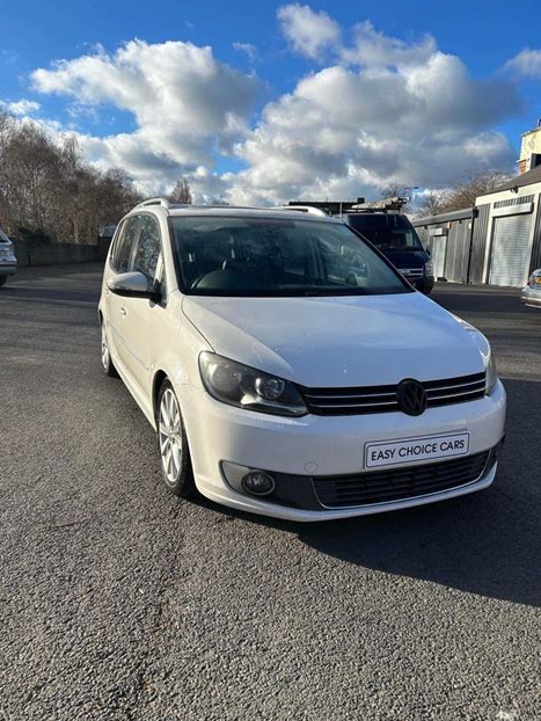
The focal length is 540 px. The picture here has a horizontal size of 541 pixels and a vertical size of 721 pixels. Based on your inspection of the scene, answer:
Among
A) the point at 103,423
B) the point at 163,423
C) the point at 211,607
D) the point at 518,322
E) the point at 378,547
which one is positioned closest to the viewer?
the point at 211,607

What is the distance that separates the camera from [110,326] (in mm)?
5392

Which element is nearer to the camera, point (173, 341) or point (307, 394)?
point (307, 394)

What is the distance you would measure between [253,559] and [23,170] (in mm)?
48399

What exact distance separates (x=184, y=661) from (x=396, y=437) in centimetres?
130

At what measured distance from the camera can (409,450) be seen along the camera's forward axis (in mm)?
2586

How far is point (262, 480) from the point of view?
257 cm

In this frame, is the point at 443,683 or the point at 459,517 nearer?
the point at 443,683

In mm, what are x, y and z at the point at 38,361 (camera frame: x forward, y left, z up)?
(7122, 3058, -7)

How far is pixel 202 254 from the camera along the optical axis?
147 inches

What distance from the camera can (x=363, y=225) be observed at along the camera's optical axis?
509 inches

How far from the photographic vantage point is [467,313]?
12.2m

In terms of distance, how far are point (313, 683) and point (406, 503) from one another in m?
1.00

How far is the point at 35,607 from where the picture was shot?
2.29 m

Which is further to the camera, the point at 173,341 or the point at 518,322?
the point at 518,322

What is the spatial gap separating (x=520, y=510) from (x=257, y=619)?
5.90ft

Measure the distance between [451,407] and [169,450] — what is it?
1.63m

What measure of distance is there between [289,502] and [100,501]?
130cm

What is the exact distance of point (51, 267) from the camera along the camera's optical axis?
3257cm

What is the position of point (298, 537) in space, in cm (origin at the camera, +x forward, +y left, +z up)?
(287, -15, -94)

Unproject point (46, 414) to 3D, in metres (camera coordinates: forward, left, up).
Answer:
(4.89, 2.03, -0.49)

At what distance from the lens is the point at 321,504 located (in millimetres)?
2564

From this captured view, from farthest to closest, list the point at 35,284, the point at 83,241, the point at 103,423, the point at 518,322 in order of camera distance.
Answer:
1. the point at 83,241
2. the point at 35,284
3. the point at 518,322
4. the point at 103,423
